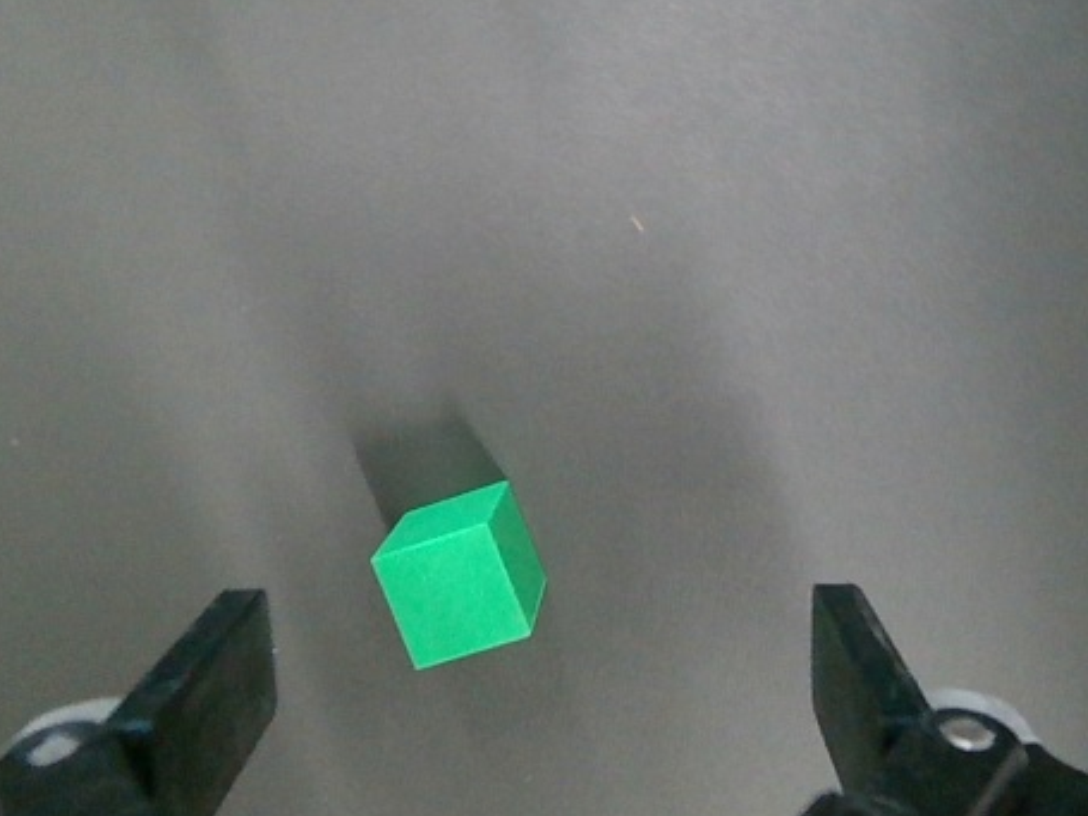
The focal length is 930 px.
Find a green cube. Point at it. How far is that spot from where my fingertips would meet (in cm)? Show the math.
Where the fingertips would meet: at (544, 648), depth ≈ 16.4 cm
Green cube: at (460, 568), depth ≈ 25.3 cm
Ahead = object depth − fingertip depth = 25.3 − 16.4 = 8.9 cm
Right of the fingertips ≈ -2.9 cm
Down from the fingertips ≈ 1.2 cm
Straight-line distance = √(ahead² + right² + down²) = √(8.9² + (-2.9)² + 1.2²) = 9.4 cm
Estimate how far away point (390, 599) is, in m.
0.255
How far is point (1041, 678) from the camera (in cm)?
28.0
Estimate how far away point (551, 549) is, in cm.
28.4
